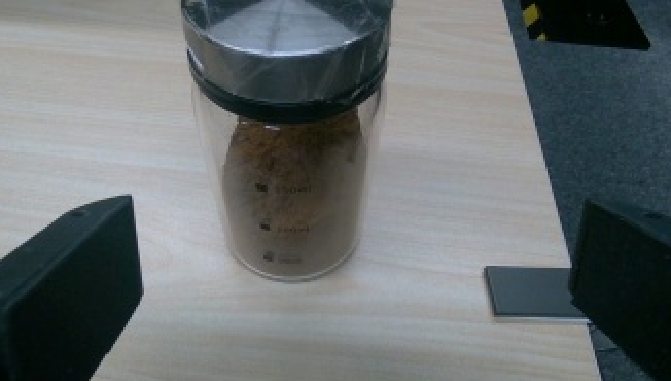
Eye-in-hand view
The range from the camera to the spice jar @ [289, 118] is 98 mm.
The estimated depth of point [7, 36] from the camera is 243 mm.
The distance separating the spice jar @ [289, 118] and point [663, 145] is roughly 1217 mm.
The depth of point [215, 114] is 104 mm.
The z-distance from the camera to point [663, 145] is 1048 mm.
